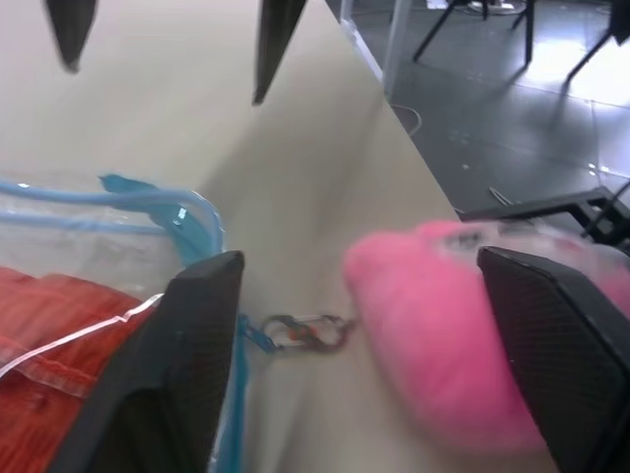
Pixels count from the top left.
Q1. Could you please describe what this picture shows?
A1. A gripper's dark fingers are over a pale tabletop that holds a fuzzy pink object and a clear, blue-edged bag with red fabric inside, with a dark tiled floor beyond.

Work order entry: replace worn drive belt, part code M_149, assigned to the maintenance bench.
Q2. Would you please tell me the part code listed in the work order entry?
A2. The part code is M_149.

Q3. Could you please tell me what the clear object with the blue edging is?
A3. It appears to be a clear plastic bag or pouch with blue trim.

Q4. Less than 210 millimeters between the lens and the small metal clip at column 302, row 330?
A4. yes

